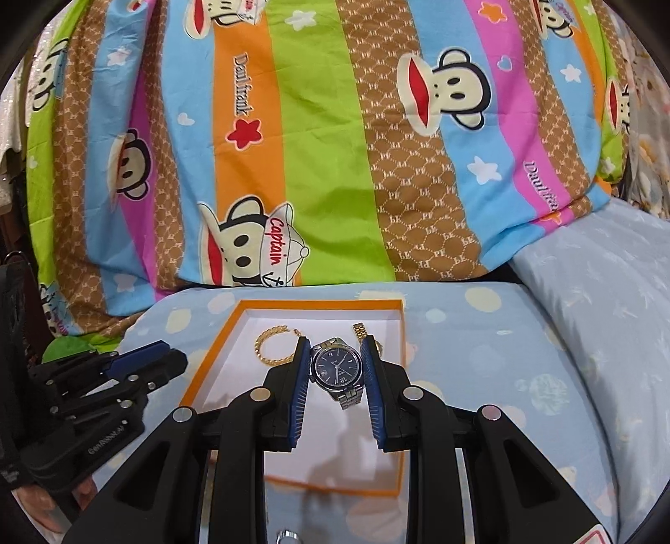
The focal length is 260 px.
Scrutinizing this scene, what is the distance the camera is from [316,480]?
163 mm

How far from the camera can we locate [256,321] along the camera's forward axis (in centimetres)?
33.2

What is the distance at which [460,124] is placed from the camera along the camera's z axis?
37.4cm

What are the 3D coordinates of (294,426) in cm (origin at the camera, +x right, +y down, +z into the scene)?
(-1.3, 4.4, 6.9)

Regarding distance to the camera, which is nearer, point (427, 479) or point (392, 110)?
point (427, 479)

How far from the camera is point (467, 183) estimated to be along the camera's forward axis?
0.38 m

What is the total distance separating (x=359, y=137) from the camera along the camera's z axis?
388 mm

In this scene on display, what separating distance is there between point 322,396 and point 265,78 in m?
0.54

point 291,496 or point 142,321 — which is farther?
point 142,321

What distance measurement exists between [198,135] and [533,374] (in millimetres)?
627

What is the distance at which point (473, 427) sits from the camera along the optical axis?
0.209 ft

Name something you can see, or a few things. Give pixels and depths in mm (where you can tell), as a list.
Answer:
- bangle [274,345]
- pale blue pillow [606,293]
- silver watch [336,367]: 118 mm

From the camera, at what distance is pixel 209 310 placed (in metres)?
0.36

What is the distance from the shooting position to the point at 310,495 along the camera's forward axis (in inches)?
5.95

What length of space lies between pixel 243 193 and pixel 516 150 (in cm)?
52.4

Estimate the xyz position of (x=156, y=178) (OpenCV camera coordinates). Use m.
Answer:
(-0.436, -0.251, 0.482)

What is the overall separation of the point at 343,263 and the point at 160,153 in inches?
19.95

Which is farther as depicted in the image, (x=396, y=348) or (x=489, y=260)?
(x=489, y=260)
